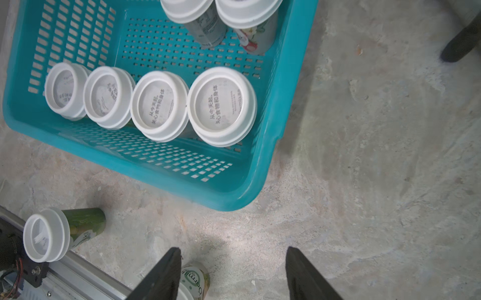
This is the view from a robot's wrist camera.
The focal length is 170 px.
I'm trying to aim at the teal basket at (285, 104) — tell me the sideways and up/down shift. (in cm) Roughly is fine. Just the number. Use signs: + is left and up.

(-4, 7)

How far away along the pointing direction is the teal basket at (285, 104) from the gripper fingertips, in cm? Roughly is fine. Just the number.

7

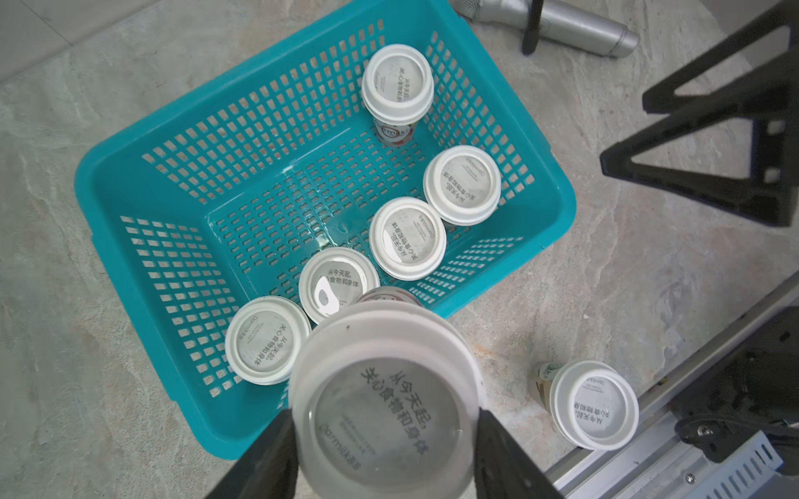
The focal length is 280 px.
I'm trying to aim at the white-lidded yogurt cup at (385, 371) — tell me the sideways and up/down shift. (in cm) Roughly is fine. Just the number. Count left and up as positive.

(0, 2)

